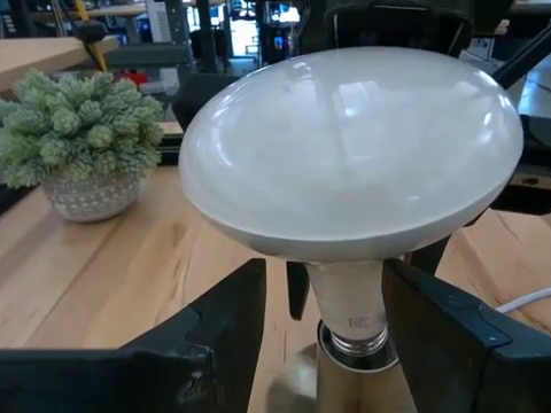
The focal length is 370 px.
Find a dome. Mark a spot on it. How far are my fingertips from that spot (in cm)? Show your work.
Where the fingertips would meet: pixel (330, 275), depth ≈ 11.0 cm
Dome: pixel (359, 132), depth ≈ 8.7 cm
Ahead = object depth − fingertip depth = 8.7 − 11.0 = -2.3 cm
Right of the fingertips ≈ 0.5 cm
Down from the fingertips ≈ -3.7 cm
Straight-line distance = √(ahead² + right² + down²) = √((-2.3)² + 0.5² + (-3.7)²) = 4.4 cm
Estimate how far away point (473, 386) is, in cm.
6.3
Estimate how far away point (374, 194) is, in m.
0.079
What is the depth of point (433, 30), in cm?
13.4
